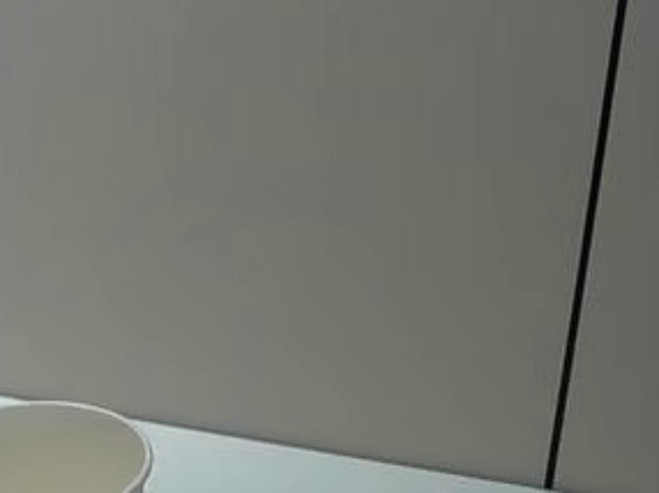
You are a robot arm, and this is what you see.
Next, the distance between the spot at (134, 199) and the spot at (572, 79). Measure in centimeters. Roughly 24.9 centimeters.
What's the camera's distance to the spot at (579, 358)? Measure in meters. Roughly 0.512 meters.
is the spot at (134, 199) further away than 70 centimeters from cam No.
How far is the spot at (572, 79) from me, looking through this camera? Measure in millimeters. Roughly 464 millimeters.
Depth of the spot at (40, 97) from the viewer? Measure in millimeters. Roughly 520 millimeters.
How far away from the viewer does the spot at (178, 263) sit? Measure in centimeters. Roughly 53.9 centimeters.
